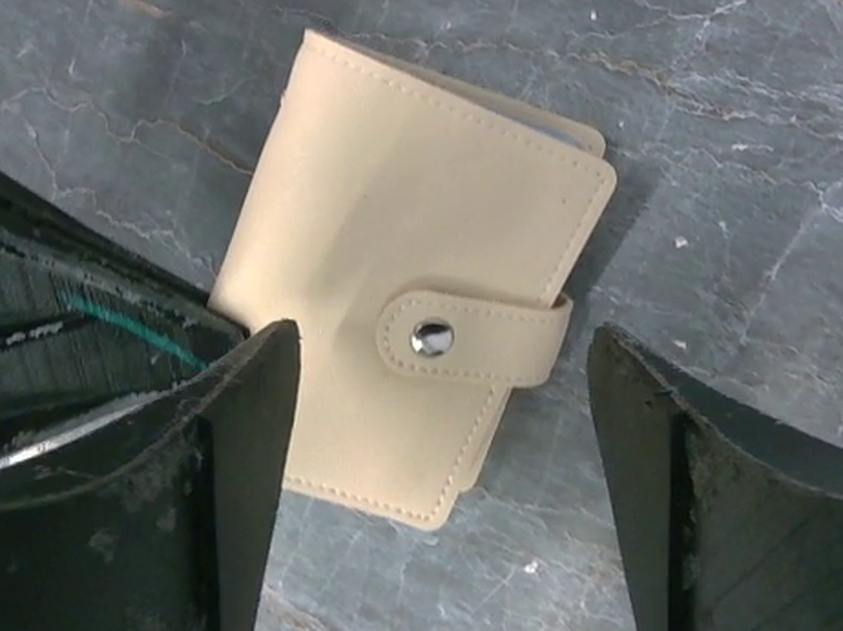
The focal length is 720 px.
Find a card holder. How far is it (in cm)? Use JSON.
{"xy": [420, 216], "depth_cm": 15.9}
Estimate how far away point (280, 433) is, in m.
0.13
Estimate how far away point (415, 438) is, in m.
0.18
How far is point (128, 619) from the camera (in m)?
0.07
